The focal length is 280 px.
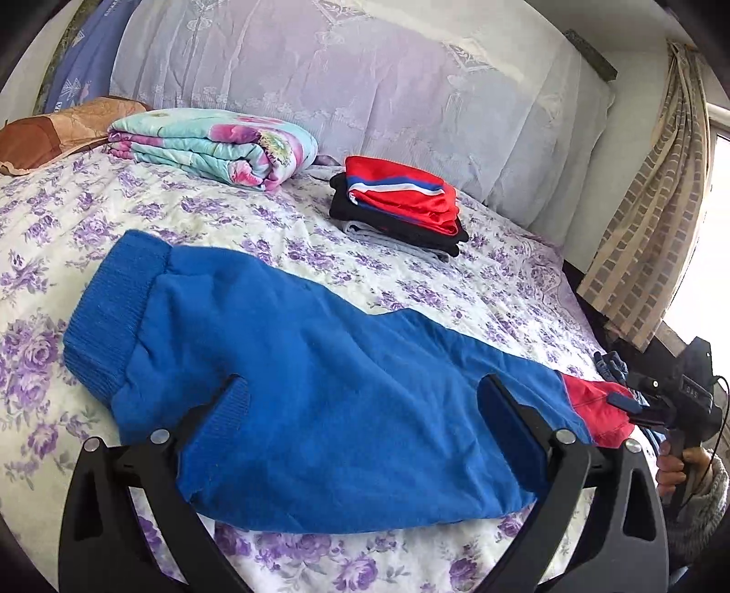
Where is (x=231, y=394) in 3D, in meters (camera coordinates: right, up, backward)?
(-0.047, -0.035, -0.090)

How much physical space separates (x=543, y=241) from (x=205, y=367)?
116.4 cm

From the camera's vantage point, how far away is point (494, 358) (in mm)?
276

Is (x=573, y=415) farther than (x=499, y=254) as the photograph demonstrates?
No

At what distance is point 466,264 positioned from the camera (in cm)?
67.8

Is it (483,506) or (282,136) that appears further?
(282,136)

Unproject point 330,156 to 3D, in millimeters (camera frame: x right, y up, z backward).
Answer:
(-102, 457, -812)

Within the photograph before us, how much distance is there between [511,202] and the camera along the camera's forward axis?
0.876 meters

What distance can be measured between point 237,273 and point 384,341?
0.384 ft

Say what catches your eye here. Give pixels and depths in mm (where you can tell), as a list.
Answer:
- curtain [656, 218]
- bed [501, 283]
- folded floral quilt [215, 148]: 406 mm
- brown pillow [50, 134]

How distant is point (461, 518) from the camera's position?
0.340ft

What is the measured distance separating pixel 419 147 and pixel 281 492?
0.918 m

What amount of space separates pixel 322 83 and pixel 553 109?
86.2 cm

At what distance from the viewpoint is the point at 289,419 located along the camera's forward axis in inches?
5.03

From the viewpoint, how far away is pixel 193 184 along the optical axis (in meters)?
0.349

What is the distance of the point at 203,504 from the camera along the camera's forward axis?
0.073m

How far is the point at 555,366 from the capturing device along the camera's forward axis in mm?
382

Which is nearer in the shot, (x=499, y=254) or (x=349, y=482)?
(x=349, y=482)
